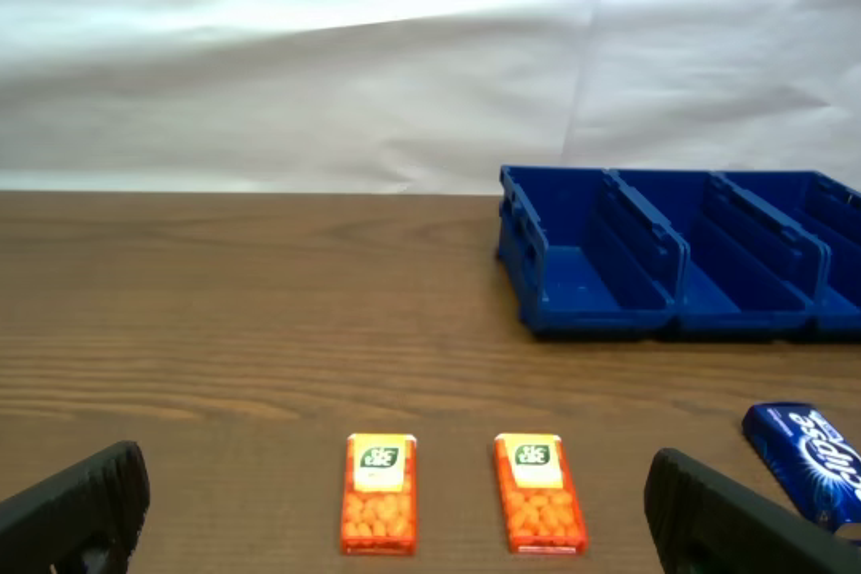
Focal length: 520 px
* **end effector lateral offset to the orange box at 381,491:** 1.0 centimeters left
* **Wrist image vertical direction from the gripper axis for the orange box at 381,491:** down
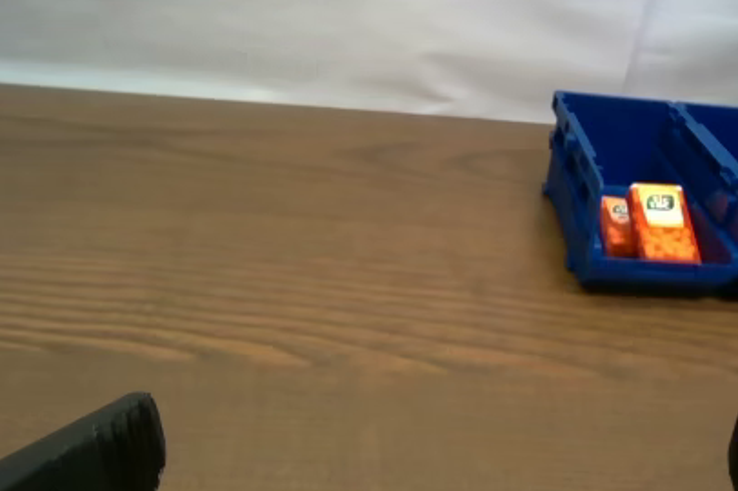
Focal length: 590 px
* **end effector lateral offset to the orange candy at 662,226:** 13.2 centimeters right
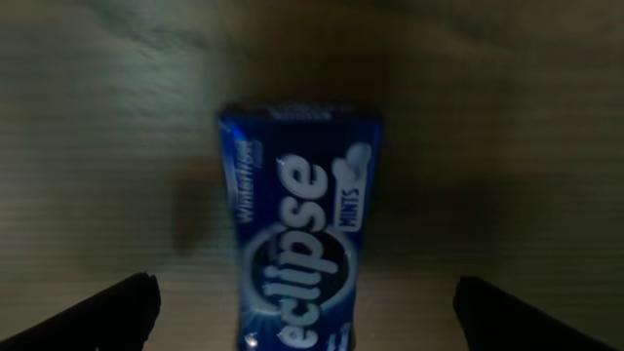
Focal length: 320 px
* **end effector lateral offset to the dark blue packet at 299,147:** 0.3 centimeters left
